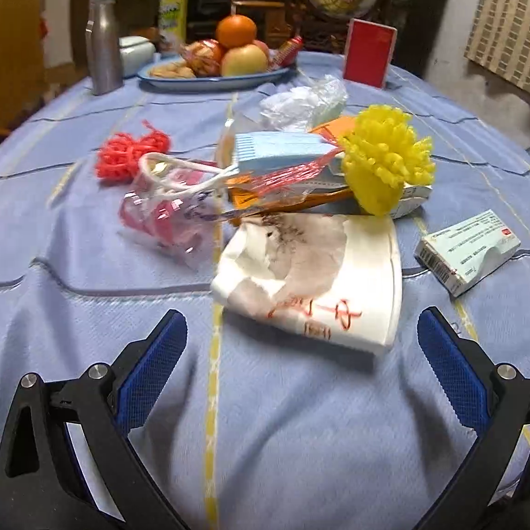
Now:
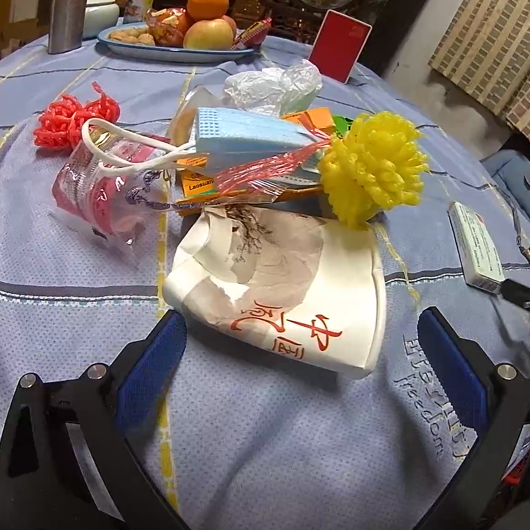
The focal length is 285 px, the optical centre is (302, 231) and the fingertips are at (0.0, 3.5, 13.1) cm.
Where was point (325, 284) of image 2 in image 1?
[349, 273]
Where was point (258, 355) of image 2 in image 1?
[294, 340]
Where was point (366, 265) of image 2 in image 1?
[384, 252]
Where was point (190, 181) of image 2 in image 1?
[241, 197]
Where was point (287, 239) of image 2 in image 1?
[316, 237]
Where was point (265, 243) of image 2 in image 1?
[298, 244]
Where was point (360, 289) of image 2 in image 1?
[380, 274]
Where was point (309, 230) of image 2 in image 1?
[334, 227]
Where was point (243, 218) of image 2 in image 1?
[277, 224]
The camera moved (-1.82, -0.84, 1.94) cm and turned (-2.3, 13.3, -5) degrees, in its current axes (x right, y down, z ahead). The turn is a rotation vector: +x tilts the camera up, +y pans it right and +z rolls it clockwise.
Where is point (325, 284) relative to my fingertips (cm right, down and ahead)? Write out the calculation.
Match in image 1: (349, 273)
Lens distortion: small
With the camera's turn undone = (349, 273) rotated by (2.3, -13.3, 5) degrees = (279, 262)
Parallax in x = 279 − 325 = -46 px
Pixels from centre = 279 − 302 = -23 px
Depth = (focal length × move right − pixels from centre × move ahead) ÷ parallax = (285 × (-1.82) − (-23) × 1.94) ÷ (-46) = (-518.7 − (-44.62)) ÷ (-46) = -474.08 ÷ (-46) = 10.3 cm
Right of the camera = (x − centre x) × depth ÷ focal length = (325 − 302) × 10.3 ÷ 285 = 0.8 cm
Down from the camera = (y − centre y) × depth ÷ focal length = (284 − 231) × 10.3 ÷ 285 = 1.9 cm
Offset = (right, down, depth) − fingertips = (0.8, 1.9, 10.3) − (0.0, 3.5, 13.1) = (0.8, -1.6, -2.8) cm
Is that point where the fingertips would close? no
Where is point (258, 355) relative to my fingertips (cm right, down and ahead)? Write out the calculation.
Match in image 1: (294, 340)
Lens distortion: too large to triangulate
Depth by eye ≈ 11.7 cm
Right of the camera ≈ -2.0 cm
Down from the camera ≈ 5.5 cm
Offset = (right, down, depth) − fingertips = (-2.0, 5.5, 11.7) − (0.0, 3.5, 13.1) = (-2.0, 2.0, -1.4) cm
Is that point where the fingertips would close? maybe
